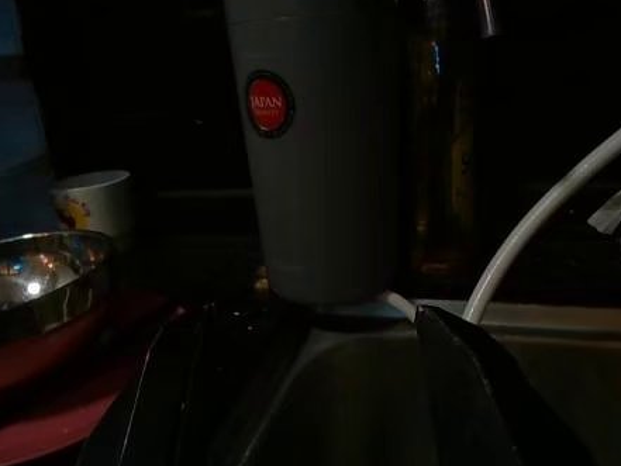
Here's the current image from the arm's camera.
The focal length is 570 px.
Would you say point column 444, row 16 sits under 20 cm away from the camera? Nope.
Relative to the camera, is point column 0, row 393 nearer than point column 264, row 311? Yep.
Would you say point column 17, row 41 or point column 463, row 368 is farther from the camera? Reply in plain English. Probably point column 17, row 41.
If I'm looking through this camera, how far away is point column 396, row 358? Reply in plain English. The camera is 43.5 cm from point column 396, row 358.
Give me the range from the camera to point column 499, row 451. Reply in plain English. About 7.5 cm.
